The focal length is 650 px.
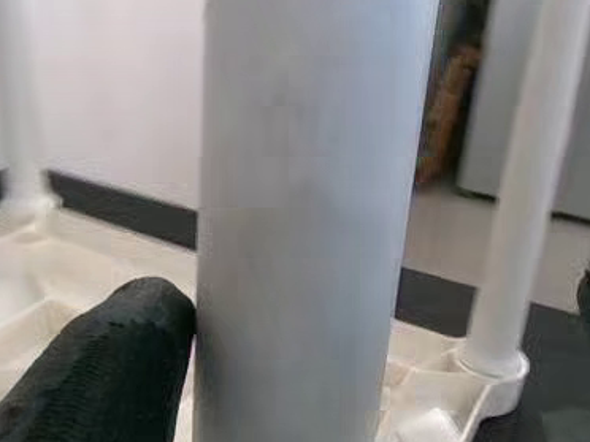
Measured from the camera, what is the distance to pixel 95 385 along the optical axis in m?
0.069

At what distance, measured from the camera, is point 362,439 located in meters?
0.092

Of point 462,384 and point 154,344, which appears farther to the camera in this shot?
point 462,384

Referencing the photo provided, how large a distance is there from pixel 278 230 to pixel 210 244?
0.038 ft

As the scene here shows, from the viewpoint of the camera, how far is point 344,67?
7.5cm

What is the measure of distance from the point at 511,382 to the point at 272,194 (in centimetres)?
42.4

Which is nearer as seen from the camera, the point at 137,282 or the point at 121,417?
the point at 121,417

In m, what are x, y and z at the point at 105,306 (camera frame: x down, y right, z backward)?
(0.011, -0.024, -0.085)

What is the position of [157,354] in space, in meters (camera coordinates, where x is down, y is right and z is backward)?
(0.017, -0.017, -0.082)

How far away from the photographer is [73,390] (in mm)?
67

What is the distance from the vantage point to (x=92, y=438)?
0.210 ft

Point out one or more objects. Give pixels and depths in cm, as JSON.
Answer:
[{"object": "leg", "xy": [306, 216], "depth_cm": 7.9}]

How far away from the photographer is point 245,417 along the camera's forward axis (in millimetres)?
89

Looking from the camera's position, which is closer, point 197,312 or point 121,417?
point 121,417

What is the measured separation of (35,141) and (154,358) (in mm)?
535

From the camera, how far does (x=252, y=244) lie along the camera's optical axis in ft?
0.270

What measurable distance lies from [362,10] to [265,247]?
1.22 inches

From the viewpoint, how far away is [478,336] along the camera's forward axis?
1.481 ft
